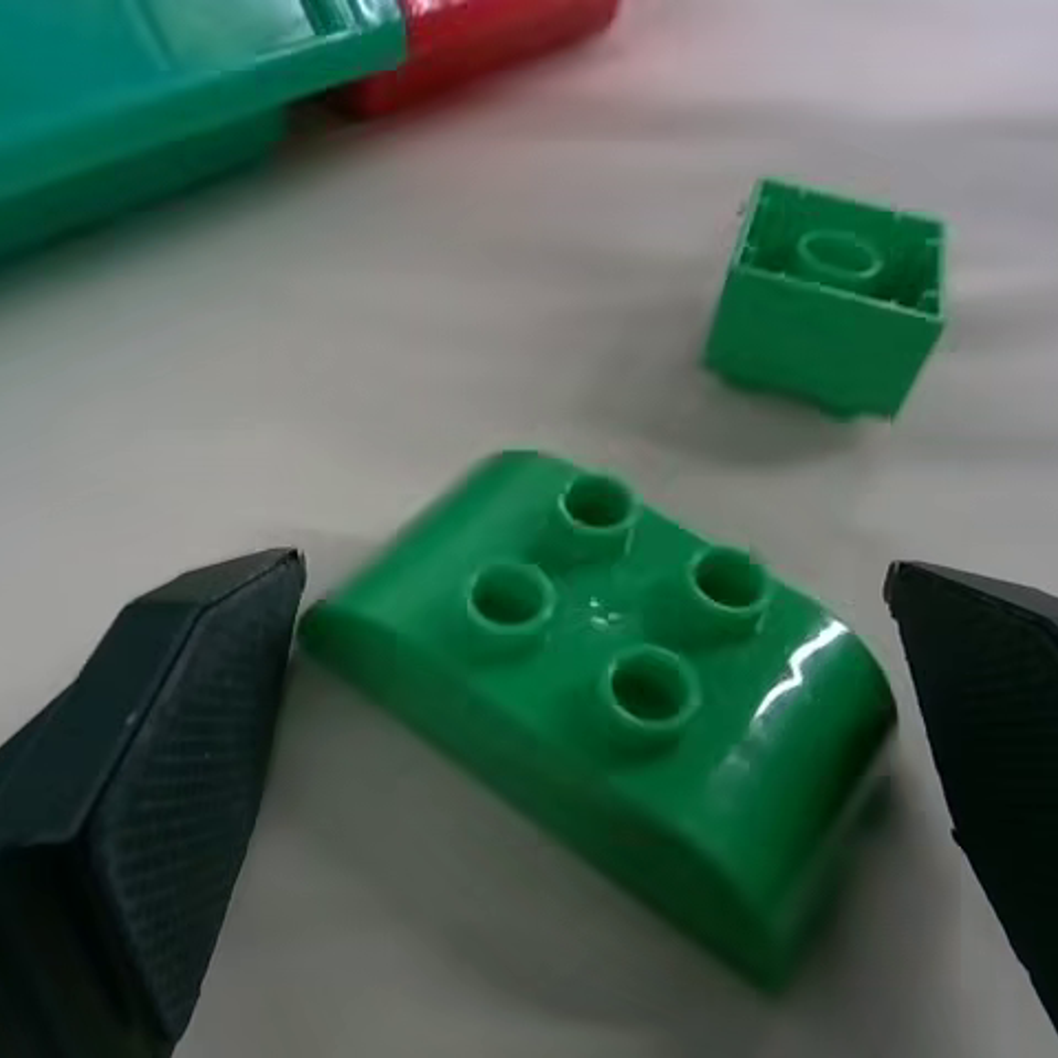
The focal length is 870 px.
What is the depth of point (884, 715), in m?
0.10
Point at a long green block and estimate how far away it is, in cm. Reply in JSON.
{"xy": [605, 664], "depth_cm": 8.9}
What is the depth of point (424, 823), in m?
0.09
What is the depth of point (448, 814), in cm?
9.5
